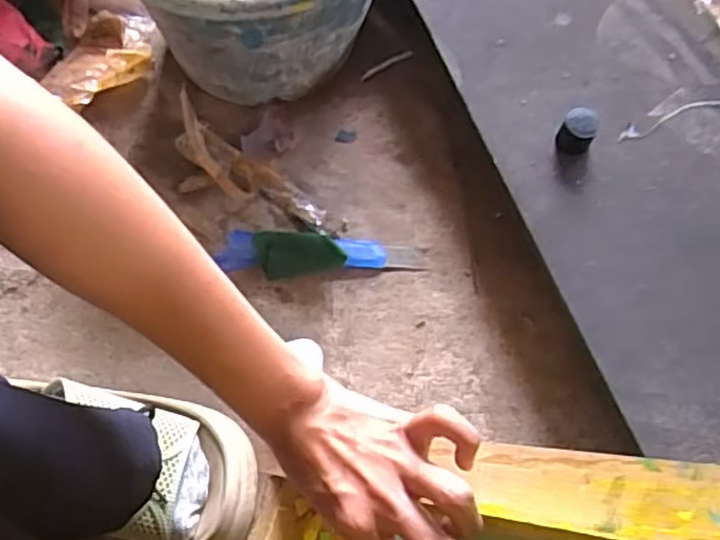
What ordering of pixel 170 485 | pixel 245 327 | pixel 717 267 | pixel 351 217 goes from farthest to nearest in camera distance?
pixel 351 217 > pixel 717 267 > pixel 170 485 > pixel 245 327

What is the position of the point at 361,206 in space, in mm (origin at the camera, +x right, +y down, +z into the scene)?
(-1, -49, 577)

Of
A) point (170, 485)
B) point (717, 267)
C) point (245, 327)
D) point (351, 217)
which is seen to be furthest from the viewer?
point (351, 217)

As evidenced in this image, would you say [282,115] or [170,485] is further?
[282,115]

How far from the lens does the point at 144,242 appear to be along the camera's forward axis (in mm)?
294

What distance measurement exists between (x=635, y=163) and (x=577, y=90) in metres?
0.072

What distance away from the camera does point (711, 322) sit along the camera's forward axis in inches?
19.40

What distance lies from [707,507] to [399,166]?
0.383 meters

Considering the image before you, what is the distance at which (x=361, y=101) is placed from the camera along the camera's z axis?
63.2 cm

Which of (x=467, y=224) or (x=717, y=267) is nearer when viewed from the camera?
(x=717, y=267)

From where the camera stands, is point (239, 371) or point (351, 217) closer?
point (239, 371)

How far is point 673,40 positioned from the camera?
589 mm

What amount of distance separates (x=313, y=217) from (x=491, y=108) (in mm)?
156

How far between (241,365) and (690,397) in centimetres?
30.4

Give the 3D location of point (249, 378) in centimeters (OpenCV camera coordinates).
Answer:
(-5.6, 5.5, 34.2)

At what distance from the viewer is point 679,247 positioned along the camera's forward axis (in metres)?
0.516

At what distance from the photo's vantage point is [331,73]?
63.2 cm

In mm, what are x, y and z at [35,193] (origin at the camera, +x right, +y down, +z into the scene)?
(-124, -29, 261)

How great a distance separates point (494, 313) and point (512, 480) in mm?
223

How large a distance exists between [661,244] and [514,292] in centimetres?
10.3

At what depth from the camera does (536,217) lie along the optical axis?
0.525m

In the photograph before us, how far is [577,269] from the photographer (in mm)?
505

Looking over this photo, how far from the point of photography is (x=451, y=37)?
0.579 metres
